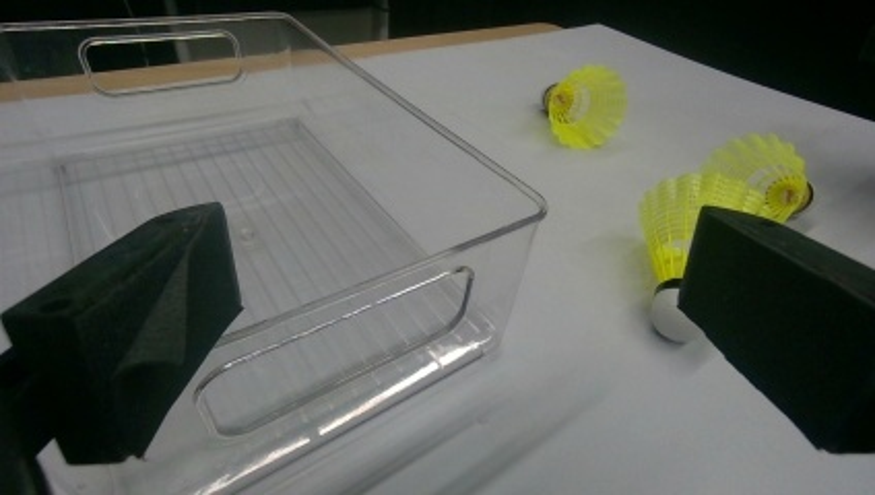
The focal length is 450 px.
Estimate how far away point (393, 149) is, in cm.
23.3
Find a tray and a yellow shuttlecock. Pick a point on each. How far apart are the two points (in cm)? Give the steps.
Tray: pixel (384, 221), depth ≈ 26.3 cm
Yellow shuttlecock: pixel (585, 100), depth ≈ 36.6 cm
Offset across the image ≈ 18.6 cm
Depth offset = 36.6 - 26.3 = 10.3 cm
Straight-line distance = sqrt(offset across the image^2 + depth offset^2) = sqrt(18.6^2 + 10.3^2) = 21.3 cm
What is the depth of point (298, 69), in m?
0.302
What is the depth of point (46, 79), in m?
0.246
